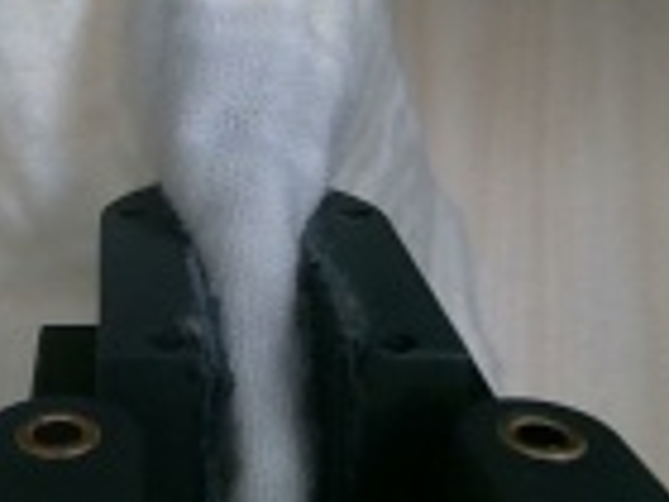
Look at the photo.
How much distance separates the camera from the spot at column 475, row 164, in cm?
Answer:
21.3 cm
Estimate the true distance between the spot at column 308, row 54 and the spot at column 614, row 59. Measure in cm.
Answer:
13.5 cm
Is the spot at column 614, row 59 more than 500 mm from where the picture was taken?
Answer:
nope
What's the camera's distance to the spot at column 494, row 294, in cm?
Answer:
20.0 cm
